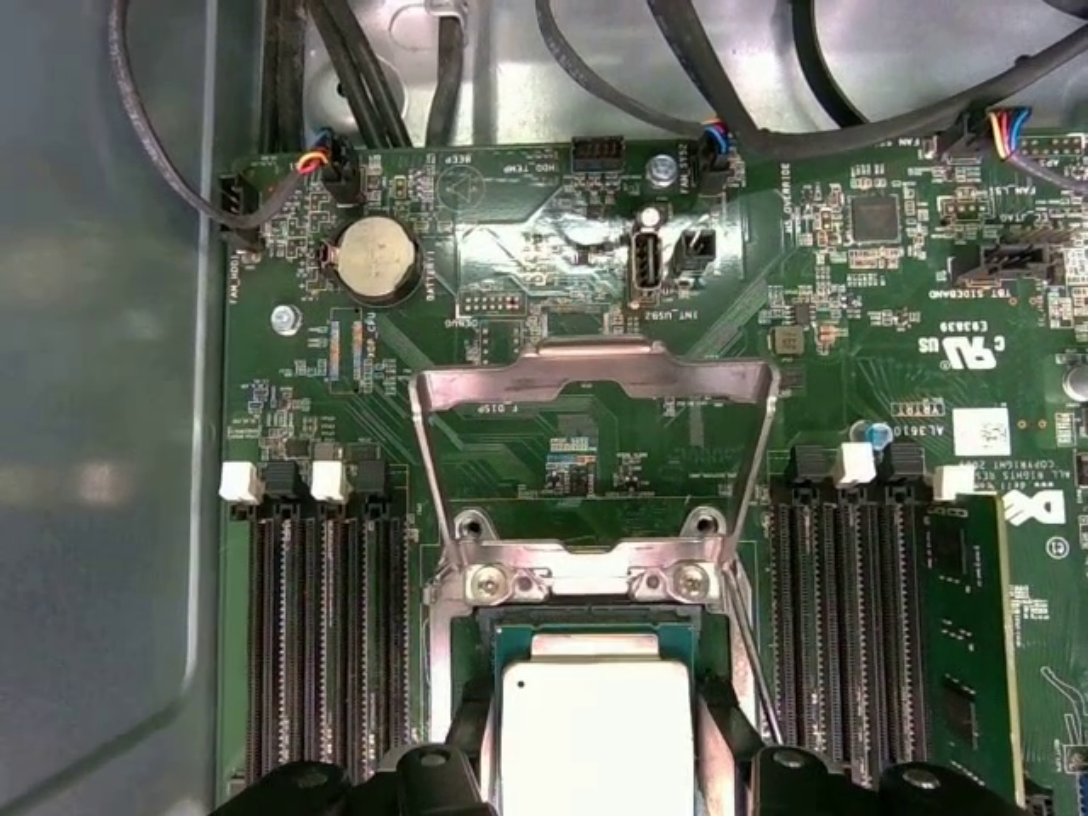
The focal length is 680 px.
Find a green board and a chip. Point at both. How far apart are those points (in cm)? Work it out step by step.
Green board: pixel (840, 250), depth ≈ 16.4 cm
Chip: pixel (874, 213), depth ≈ 16.4 cm
Difference across the image ≈ 1.2 cm
Depth difference = 16.4 − 16.4 = 0.0 cm
Distance = √(difference across the image² + depth difference²) = √(1.2² + 0.0²) = 1.2 cm
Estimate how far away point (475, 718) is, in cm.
12.9
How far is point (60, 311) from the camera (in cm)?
11.9
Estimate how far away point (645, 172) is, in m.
0.168
